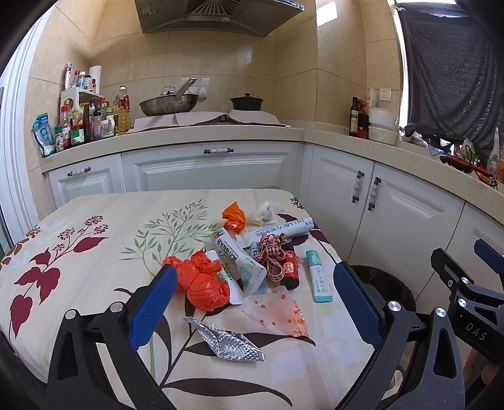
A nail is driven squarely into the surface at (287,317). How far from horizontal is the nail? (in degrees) 86°
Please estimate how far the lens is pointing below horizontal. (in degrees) 24°
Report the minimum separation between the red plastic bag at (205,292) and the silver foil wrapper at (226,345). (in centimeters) 1.7 cm
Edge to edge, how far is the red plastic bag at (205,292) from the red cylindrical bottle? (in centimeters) 6.4 cm
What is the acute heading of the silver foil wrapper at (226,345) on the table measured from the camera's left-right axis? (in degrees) 20°
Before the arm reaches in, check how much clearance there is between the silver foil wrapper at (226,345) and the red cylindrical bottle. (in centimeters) 8.6 cm
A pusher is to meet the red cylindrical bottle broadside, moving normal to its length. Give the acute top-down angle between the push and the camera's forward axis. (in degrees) 87°
